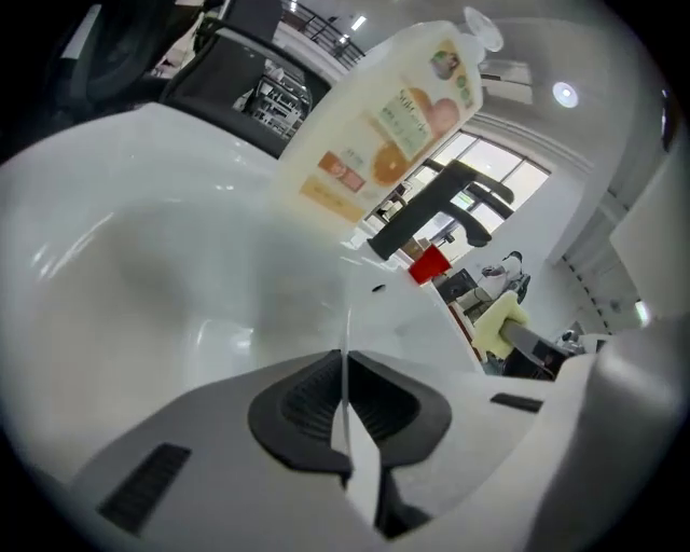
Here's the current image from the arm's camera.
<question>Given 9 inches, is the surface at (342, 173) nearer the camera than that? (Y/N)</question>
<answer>Y.</answer>
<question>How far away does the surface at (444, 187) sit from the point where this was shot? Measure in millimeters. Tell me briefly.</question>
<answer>The surface at (444, 187) has a depth from the camera of 180 millimeters.</answer>
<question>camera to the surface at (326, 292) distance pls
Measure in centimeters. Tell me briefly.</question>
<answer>The surface at (326, 292) lies at roughly 20 centimeters from the camera.</answer>
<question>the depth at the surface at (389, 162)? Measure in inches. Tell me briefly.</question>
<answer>Relative to the camera, the surface at (389, 162) sits at a depth of 5 inches.</answer>
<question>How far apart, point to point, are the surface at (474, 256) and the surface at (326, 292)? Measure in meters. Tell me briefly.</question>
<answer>The distance from the surface at (474, 256) to the surface at (326, 292) is 3.87 meters.</answer>
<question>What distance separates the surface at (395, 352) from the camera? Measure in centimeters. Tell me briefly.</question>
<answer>Seen from the camera, the surface at (395, 352) lies at a depth of 32 centimeters.</answer>
